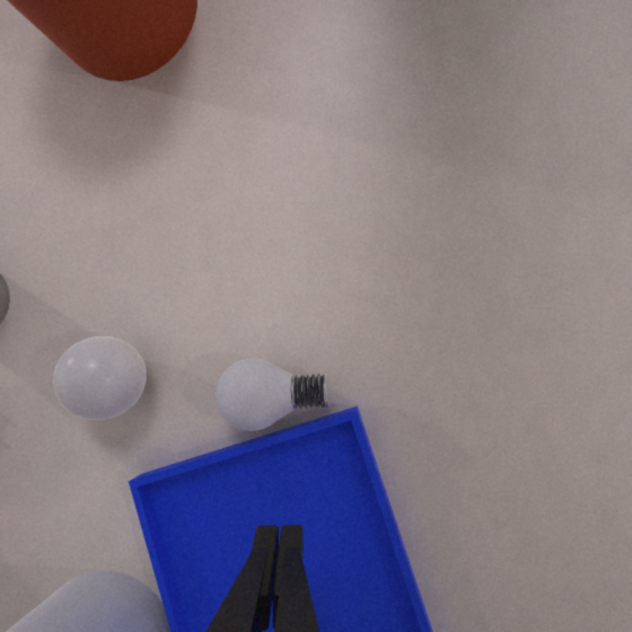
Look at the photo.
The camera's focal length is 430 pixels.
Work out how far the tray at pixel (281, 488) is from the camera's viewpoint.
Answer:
about 8.8 inches
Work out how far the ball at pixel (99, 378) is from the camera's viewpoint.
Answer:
about 7.9 inches
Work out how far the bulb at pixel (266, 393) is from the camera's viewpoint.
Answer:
about 7.8 inches
